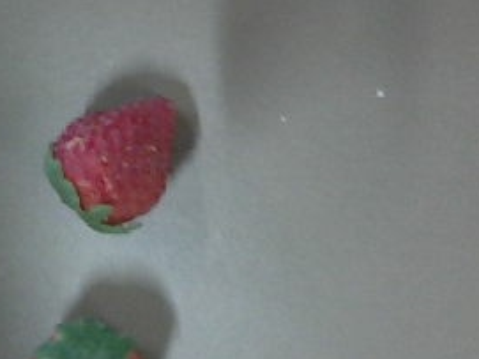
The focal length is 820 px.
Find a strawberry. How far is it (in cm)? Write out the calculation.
Location: (110, 161)
Opposite edges: (74, 208), (167, 99)
Span in pixels = sqrt((167 - 74)^2 + (208 - 99)^2) = 143 px
Actual span: about 3.7 cm
Depth = focal length * actual span / span in pixels = 820 * 3.7 / 143 = 21.2 cm
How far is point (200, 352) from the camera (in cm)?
23.0
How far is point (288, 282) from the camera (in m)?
0.221
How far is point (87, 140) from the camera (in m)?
0.196
